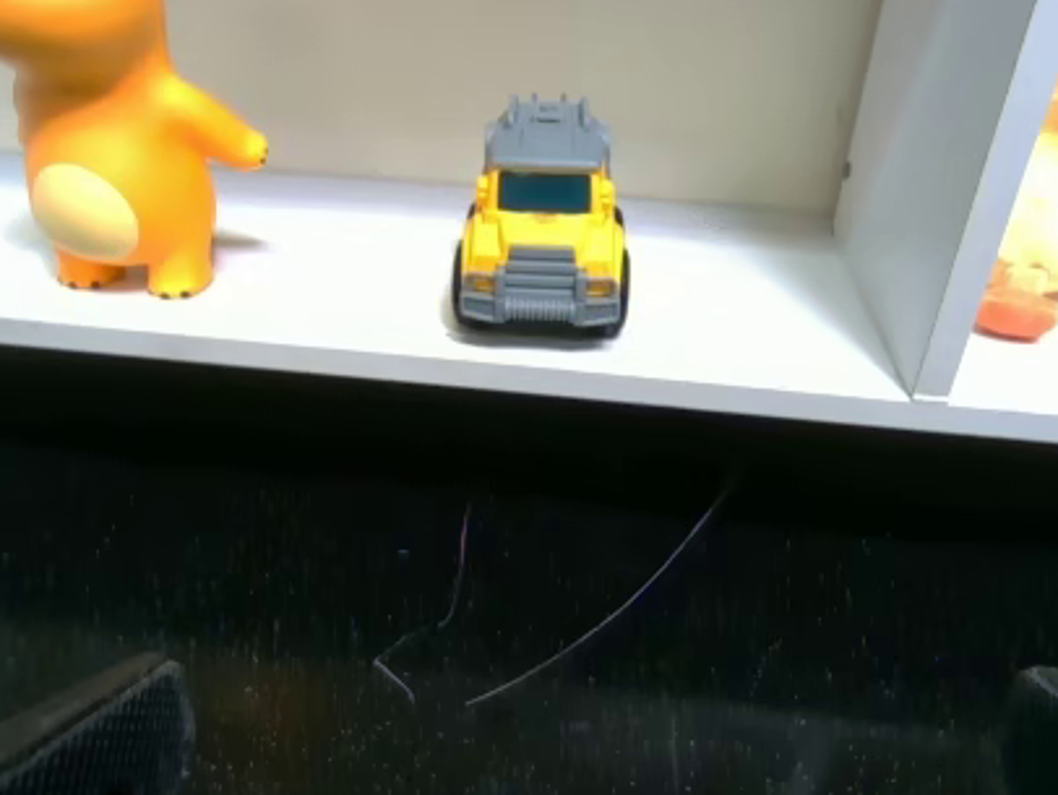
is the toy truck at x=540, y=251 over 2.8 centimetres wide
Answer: yep
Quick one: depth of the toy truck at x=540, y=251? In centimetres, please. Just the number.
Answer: 28.7
